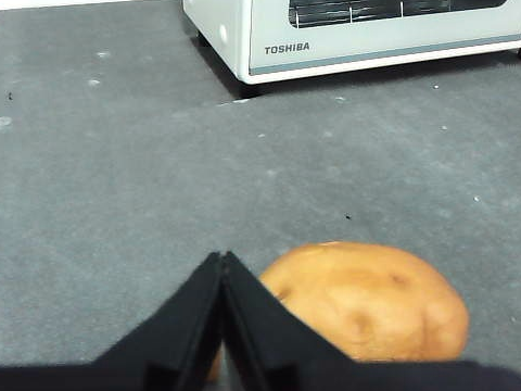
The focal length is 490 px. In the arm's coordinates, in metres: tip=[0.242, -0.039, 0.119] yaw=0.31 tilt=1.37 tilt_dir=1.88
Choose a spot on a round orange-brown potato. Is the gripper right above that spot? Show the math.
Round orange-brown potato: at (372, 299)
Where the gripper would land: below the picture
Offset right in the picture ≈ 0.056 m
Offset up in the picture ≈ 0.043 m
Picture right, in the arm's axes = (cos(yaw), sin(yaw)) = (cos(0.31), sin(0.31)) = (0.952, 0.305)
Picture up, in the arm's axes = (-sin(yaw), cos(yaw)) = (-0.305, 0.952)
Move = offset right · picture right + offset up · picture up = 0.056 · (0.952, 0.305) + 0.043 · (-0.305, 0.952) = (0.040, 0.058) m
Target = tip + move = (0.242, -0.039) + (0.040, 0.058) = (0.282, 0.019) m
Length of the move = √(0.040² + 0.058²) = 0.070 m
Lined up (within 0.02 m)? 0.070 ≥ 0.02, so no
